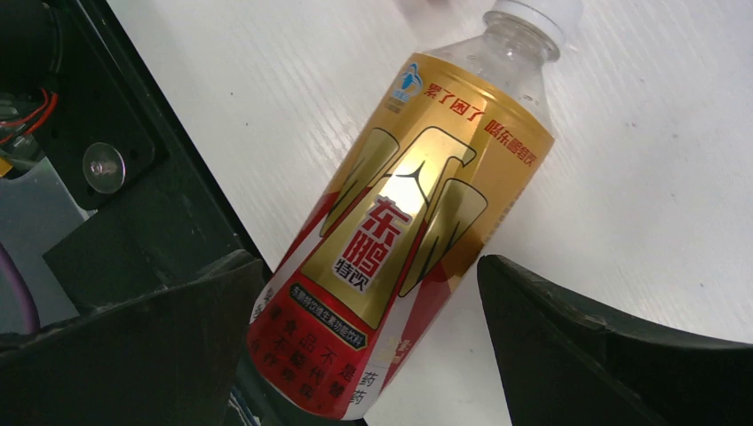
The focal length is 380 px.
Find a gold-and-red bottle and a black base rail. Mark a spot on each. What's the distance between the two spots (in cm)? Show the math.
Gold-and-red bottle: at (409, 240), depth ≈ 13.4 cm
Black base rail: at (182, 169), depth ≈ 22.4 cm
Gap across the image ≈ 13.0 cm
Depth gap = 22.4 - 13.4 = 9.0 cm
Straight-line distance = sqrt(gap across the image^2 + depth gap^2) = sqrt(13.0^2 + 9.0^2) = 15.8 cm
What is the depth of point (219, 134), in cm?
21.7
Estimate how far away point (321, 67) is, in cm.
19.8
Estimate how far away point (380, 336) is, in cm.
14.0
